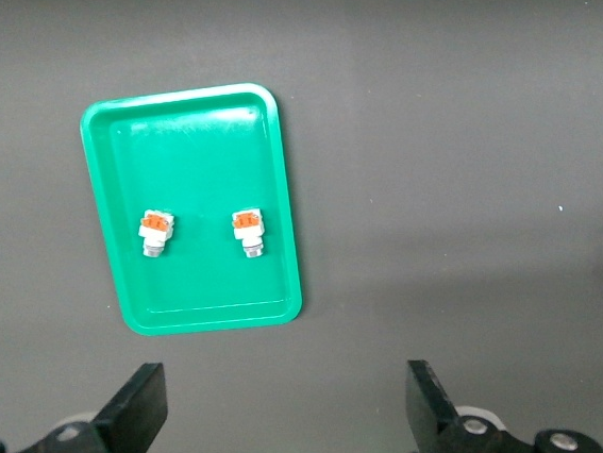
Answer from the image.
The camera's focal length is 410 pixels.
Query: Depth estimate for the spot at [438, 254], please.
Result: 58.3 centimetres
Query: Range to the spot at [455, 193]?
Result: 56.4 centimetres
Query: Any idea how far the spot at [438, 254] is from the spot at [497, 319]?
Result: 13.6 centimetres
